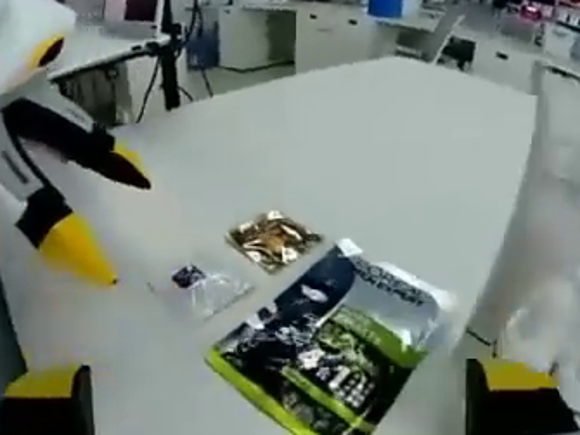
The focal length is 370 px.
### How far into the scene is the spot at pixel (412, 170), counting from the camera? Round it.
approximately 44 centimetres

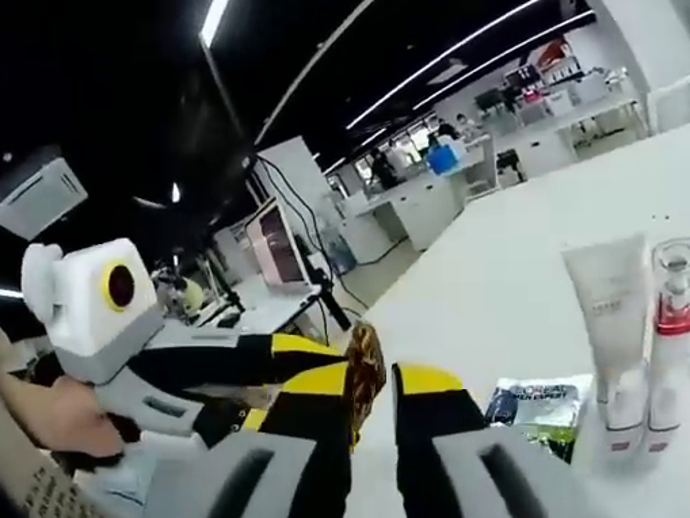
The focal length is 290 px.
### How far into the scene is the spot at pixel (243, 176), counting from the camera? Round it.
approximately 55 centimetres

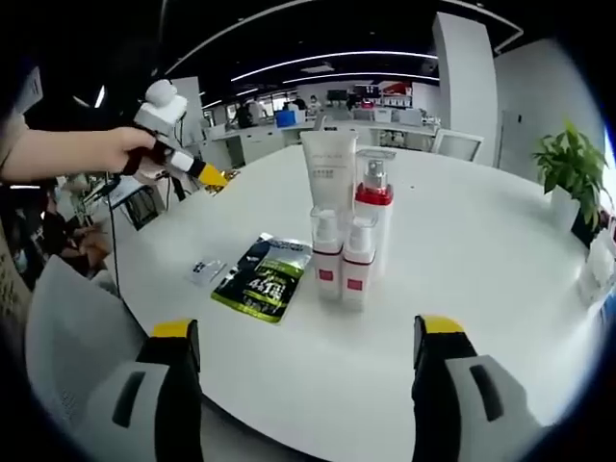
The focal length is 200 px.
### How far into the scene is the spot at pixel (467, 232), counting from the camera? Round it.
approximately 32 centimetres

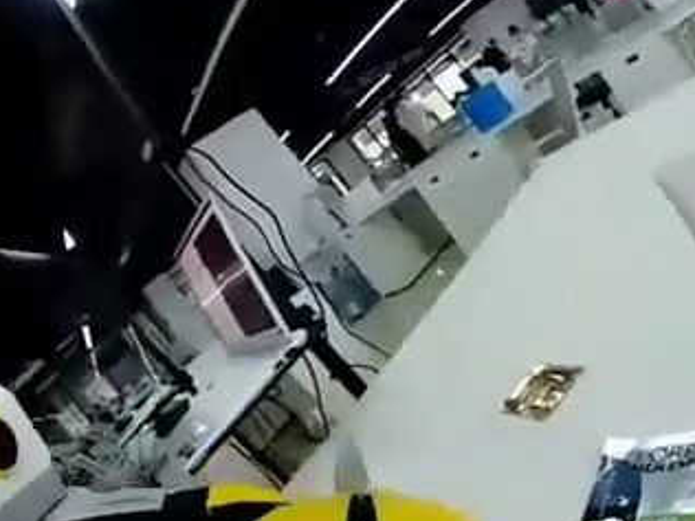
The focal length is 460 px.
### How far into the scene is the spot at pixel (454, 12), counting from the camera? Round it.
approximately 510 centimetres

